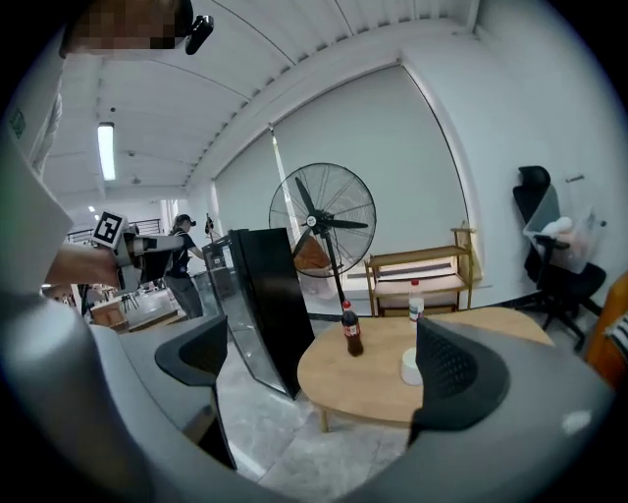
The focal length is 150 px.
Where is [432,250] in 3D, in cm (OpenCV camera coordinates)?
(82.3, 1.3, 90.7)

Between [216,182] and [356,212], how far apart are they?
2.899m

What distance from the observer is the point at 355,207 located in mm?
849

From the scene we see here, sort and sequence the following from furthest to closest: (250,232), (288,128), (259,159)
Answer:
(259,159)
(288,128)
(250,232)

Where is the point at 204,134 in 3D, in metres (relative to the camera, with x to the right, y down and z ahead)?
(-1.701, -1.727, 1.590)

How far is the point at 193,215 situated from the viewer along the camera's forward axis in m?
2.782

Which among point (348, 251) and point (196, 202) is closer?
point (348, 251)

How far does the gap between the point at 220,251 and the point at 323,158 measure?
1.318 meters

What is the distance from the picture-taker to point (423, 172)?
3.316 feet

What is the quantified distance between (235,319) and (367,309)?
109.3cm

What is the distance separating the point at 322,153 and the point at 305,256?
3.524 feet

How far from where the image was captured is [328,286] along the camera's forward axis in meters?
1.258

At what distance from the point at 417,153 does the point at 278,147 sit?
1.555 meters

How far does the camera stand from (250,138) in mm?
1742

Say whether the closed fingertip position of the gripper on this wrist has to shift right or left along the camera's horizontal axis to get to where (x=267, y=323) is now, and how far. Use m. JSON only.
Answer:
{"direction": "left", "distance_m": 0.233}

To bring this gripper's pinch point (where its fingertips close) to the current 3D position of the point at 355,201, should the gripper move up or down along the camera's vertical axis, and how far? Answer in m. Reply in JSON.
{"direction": "up", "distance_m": 0.327}

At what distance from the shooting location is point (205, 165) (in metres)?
2.062

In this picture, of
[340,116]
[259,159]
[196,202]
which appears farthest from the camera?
[196,202]

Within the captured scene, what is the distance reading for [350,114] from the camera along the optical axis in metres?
1.164

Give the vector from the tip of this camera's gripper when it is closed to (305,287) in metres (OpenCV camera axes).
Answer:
(-0.102, 0.322, 1.284)

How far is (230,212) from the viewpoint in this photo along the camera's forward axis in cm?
231.5

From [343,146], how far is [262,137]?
1.242 metres

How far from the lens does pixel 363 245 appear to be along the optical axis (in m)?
0.861

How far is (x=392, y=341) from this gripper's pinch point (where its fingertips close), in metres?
0.615

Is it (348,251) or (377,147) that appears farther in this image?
(377,147)

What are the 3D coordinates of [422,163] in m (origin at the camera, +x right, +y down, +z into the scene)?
(0.887, -0.713, 0.997)
